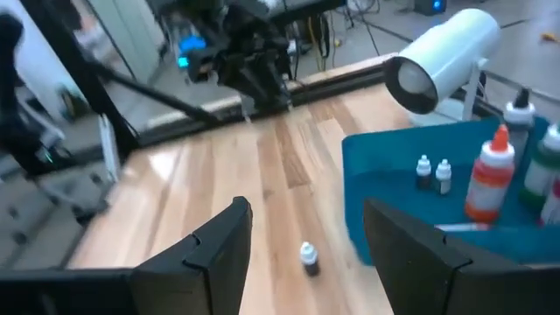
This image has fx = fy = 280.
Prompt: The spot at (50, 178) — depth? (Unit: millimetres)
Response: ~720 millimetres

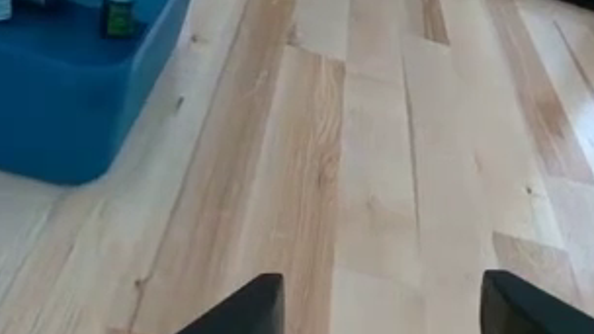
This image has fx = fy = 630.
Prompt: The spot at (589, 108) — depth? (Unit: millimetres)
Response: ~501 millimetres

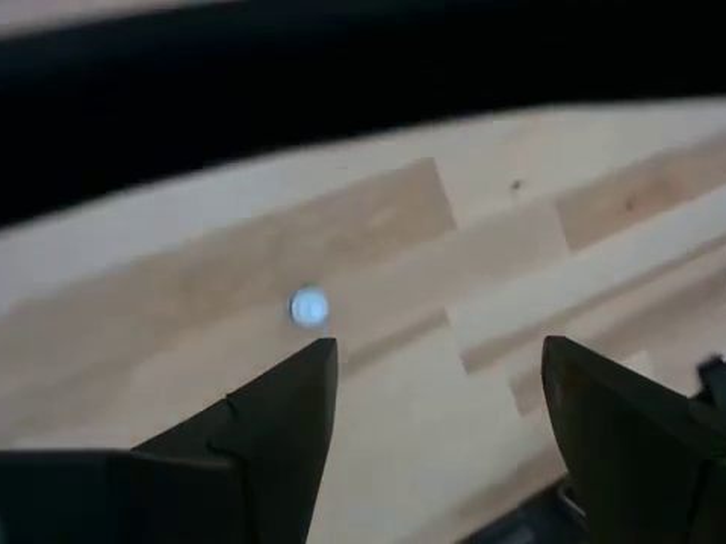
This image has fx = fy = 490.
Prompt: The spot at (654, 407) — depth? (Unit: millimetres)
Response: ~68 millimetres

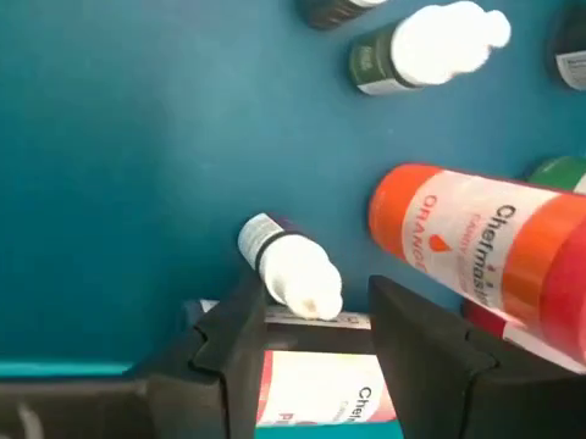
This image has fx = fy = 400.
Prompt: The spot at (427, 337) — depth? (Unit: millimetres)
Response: ~72 millimetres

